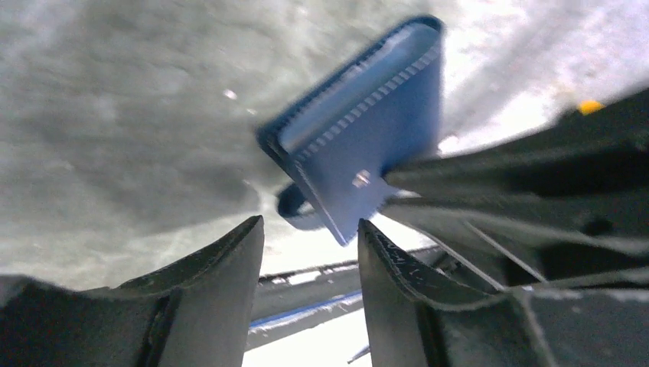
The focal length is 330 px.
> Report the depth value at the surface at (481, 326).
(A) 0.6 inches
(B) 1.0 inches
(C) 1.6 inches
C
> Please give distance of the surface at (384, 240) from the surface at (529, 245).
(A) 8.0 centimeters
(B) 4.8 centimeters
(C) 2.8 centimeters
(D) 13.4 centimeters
A
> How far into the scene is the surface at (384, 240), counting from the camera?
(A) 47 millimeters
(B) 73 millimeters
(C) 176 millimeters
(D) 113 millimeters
D
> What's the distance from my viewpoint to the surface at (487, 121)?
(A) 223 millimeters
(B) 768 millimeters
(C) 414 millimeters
A
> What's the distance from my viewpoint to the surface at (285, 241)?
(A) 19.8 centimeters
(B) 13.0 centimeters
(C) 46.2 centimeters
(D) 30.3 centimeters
A
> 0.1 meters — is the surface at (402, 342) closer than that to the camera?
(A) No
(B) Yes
B
